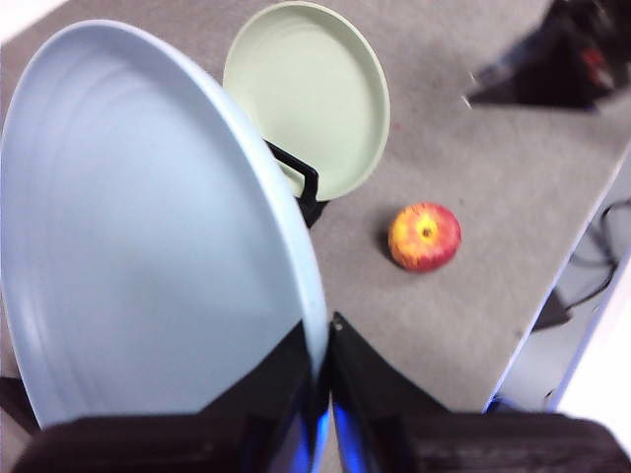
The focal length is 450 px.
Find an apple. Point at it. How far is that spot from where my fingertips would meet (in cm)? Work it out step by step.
Where the fingertips would meet: at (322, 327), depth ≈ 13.3 cm
Apple: at (424, 236), depth ≈ 44.8 cm
Forward = object depth − fingertip depth = 44.8 − 13.3 = 31.5 cm
Right of the fingertips ≈ 10.2 cm
Down from the fingertips ≈ -2.8 cm
Distance = √(forward² + right² + down²) = √(31.5² + 10.2² + (-2.8)²) = 33.2 cm
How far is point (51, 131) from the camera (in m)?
0.195
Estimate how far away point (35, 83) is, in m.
0.185
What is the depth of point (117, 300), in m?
0.194
